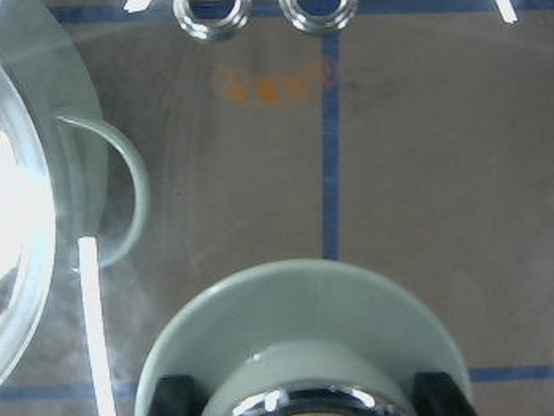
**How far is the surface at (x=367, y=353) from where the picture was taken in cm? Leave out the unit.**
15.3

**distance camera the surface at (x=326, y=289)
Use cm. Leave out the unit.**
15.7

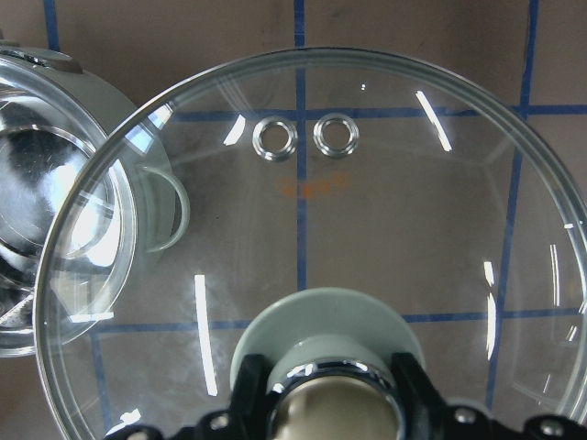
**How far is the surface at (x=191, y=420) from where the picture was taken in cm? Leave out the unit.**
36.7

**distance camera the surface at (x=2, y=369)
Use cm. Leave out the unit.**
49.2

